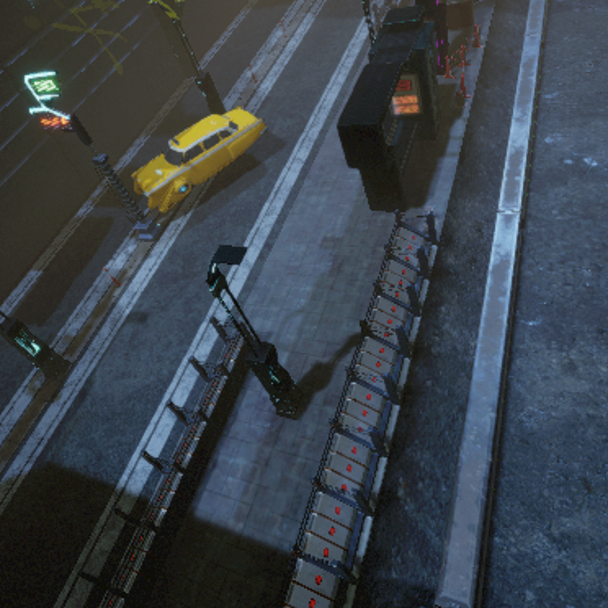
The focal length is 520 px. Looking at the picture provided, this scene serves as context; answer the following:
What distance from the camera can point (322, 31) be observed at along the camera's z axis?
24604 millimetres

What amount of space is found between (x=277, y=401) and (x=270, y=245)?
19.5ft

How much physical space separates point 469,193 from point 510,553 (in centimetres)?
986

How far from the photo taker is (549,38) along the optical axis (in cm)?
2086

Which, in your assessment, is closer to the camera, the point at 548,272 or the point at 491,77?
the point at 548,272

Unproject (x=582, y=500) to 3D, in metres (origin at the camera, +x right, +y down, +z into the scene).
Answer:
(5.48, 3.80, 11.29)

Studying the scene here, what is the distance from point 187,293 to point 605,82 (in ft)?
53.9

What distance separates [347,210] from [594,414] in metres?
8.48

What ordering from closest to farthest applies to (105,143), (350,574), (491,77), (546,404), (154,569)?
(350,574)
(154,569)
(546,404)
(491,77)
(105,143)

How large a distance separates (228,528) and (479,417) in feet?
19.3

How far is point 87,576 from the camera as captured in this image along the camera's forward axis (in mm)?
10773

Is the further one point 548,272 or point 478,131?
point 478,131

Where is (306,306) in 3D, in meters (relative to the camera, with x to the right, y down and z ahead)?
(0.03, -0.02, 14.65)

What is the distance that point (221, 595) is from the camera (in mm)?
10994

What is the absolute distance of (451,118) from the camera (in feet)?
58.4

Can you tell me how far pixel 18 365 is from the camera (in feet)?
53.7

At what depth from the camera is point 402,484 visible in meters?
11.8

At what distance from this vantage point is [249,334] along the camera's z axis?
13720 mm

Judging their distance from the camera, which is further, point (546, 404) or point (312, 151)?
point (312, 151)

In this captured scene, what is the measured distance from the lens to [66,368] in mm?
15593

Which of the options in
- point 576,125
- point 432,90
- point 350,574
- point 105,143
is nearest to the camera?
point 350,574

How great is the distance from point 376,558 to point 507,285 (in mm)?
7169

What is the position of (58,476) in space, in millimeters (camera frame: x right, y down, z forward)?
(-6264, 4269, 13604)
